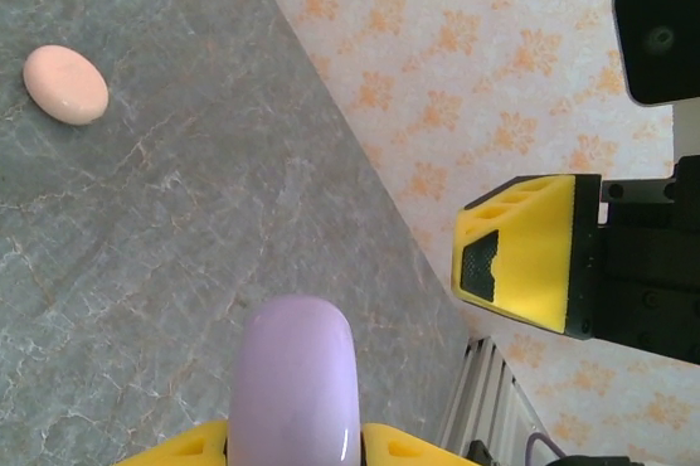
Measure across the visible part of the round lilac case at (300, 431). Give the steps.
Real size: about 1.9 cm
Endpoints: (227, 431), (360, 431)
Size in pixels = 360 - 227 = 133 px
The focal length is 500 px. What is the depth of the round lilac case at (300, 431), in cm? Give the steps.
Depth = focal length * real size / size in pixels = 500 * 1.9 / 133 = 7.1 cm
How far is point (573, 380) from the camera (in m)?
0.697
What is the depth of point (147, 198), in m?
0.330
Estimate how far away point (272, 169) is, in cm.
46.1
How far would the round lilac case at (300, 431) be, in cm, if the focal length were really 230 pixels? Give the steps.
Depth = focal length * real size / size in pixels = 230 * 1.9 / 133 = 3.3 cm
